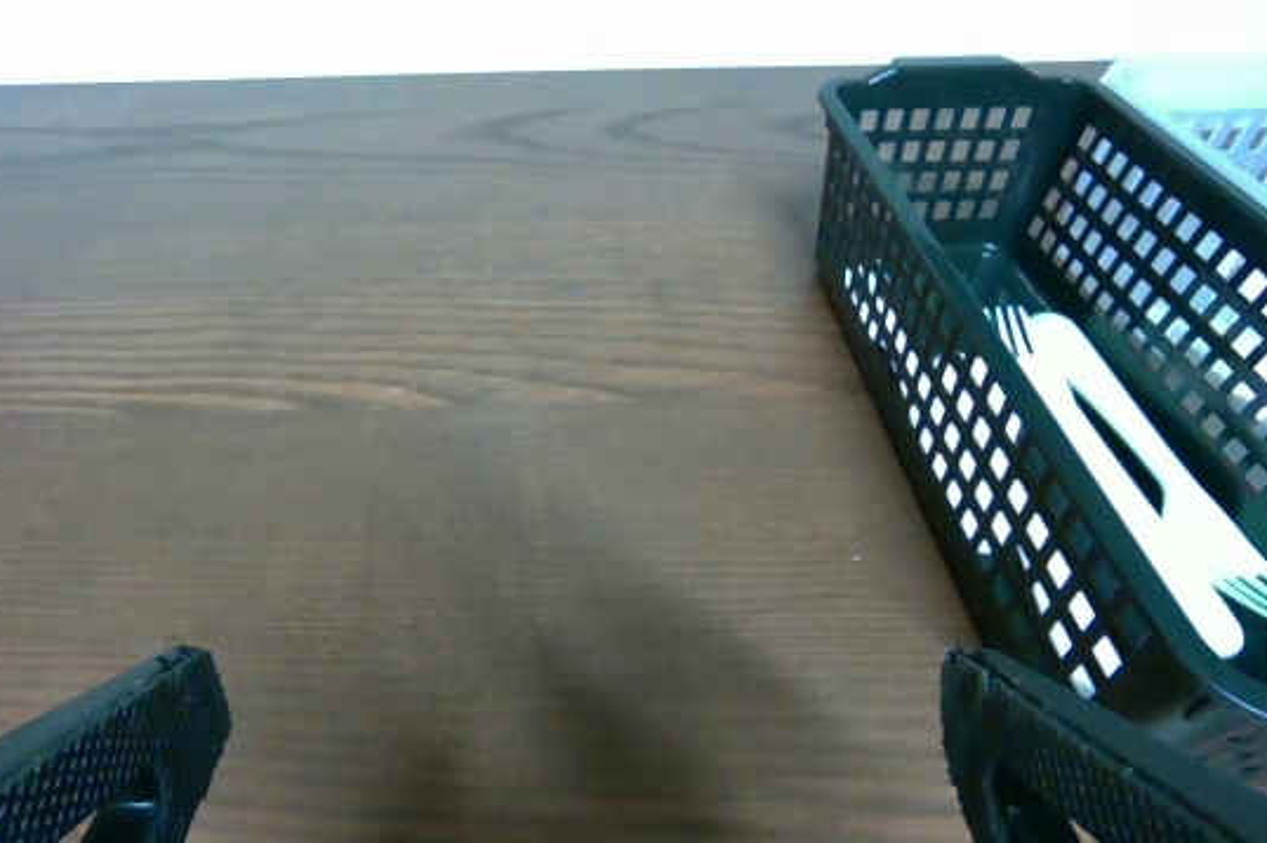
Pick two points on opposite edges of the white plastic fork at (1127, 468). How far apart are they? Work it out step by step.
True size ≈ 14.8 cm
Edges: (992, 311), (1250, 610)
Apparent size = √((1250 - 992)² + (610 - 311)²) = 395 px
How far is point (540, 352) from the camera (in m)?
0.342
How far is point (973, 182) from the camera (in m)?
0.369
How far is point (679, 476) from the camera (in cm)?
29.2
